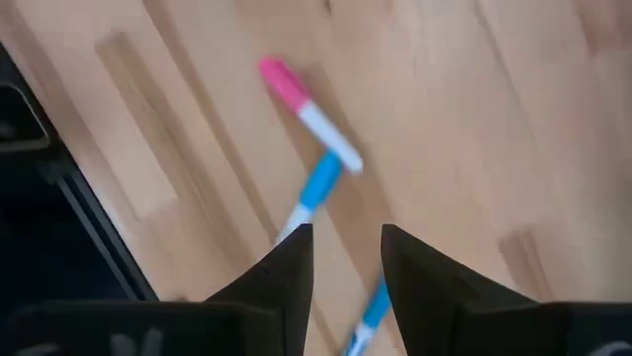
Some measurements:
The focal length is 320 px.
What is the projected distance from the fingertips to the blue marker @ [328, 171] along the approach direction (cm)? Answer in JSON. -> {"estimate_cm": 9.0}
